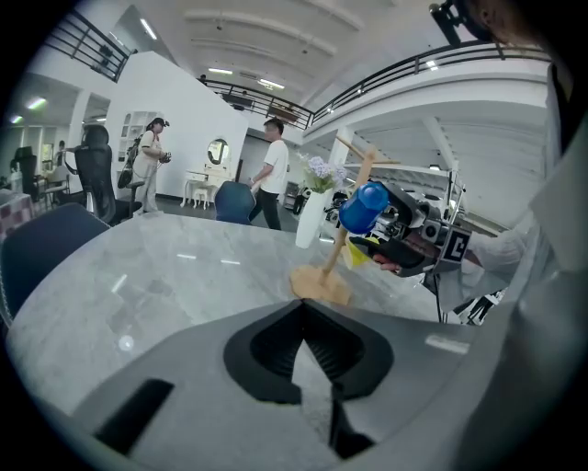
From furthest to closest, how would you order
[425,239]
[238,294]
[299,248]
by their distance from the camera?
1. [299,248]
2. [238,294]
3. [425,239]

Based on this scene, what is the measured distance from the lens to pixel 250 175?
4446mm

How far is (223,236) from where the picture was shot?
42.4 centimetres

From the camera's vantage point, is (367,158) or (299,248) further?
(299,248)

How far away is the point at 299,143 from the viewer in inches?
161.94

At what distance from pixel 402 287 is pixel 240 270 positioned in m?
0.572

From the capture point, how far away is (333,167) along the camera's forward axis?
40.4 cm

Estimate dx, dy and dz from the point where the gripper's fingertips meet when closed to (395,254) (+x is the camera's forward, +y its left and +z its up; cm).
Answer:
(7.4, -13.9, 2.1)

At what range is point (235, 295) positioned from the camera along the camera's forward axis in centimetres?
23.4

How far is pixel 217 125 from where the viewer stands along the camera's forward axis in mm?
2215

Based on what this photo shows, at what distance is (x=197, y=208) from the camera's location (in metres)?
2.446

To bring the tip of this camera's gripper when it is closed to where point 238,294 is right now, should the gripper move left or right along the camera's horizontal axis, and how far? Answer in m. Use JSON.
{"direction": "left", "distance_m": 0.121}

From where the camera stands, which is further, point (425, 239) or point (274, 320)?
point (425, 239)

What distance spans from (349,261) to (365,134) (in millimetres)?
3585

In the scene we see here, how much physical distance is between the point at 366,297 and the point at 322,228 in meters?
2.552

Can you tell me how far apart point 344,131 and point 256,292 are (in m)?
3.064

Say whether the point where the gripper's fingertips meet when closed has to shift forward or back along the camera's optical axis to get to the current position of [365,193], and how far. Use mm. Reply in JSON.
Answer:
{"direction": "forward", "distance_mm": 76}

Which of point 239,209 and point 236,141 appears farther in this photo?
point 236,141

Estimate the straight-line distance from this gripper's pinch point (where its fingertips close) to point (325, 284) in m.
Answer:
0.243

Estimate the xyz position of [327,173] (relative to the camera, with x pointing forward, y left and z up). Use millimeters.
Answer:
(388, -87, 176)

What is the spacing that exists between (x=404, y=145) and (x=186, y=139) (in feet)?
15.114

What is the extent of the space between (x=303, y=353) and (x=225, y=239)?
377mm

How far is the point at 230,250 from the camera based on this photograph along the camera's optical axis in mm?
365

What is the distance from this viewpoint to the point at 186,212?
83.01 inches

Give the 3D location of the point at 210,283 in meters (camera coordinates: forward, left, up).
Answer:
(0.237, 0.171, -0.100)

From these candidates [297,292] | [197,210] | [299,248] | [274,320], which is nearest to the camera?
[274,320]

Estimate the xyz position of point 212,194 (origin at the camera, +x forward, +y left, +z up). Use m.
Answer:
(2.664, 1.841, 0.824)
